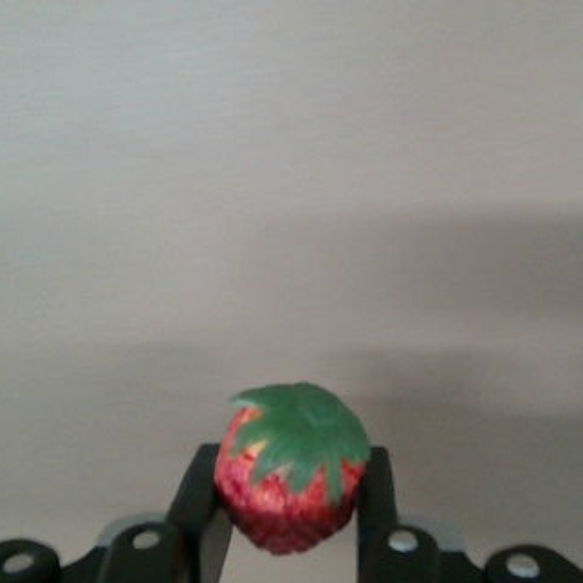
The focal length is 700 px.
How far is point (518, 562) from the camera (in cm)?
10.9
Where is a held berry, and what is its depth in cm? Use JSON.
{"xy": [291, 468], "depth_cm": 13.1}
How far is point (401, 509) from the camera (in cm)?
22.1
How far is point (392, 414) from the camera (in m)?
0.217
